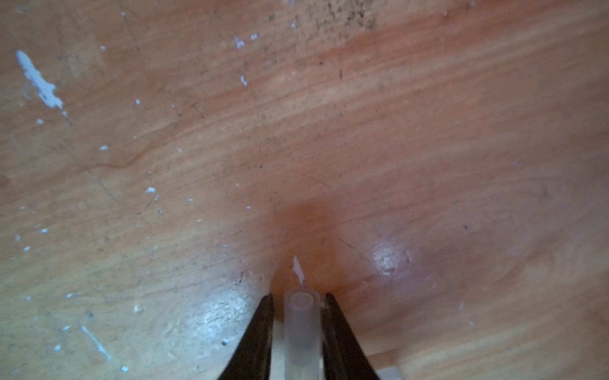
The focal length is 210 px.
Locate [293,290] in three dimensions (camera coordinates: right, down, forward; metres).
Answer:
(-0.002, 0.045, 0.097)

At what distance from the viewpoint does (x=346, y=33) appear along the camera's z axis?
0.09m

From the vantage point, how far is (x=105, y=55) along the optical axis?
0.09 m

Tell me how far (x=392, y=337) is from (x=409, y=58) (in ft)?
0.37

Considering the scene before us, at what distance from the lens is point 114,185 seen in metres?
0.10

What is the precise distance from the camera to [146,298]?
0.329 feet

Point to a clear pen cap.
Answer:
(302, 328)

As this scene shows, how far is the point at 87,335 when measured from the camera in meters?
0.10

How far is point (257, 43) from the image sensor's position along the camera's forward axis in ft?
0.29

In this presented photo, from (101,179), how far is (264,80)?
8.5cm

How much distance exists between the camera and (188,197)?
9.6 cm

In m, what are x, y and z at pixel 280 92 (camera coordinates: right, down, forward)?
(-0.007, -0.036, 0.091)

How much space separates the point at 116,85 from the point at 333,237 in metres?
0.11

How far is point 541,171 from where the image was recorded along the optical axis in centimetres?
8.9

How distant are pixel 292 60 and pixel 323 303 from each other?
0.10m
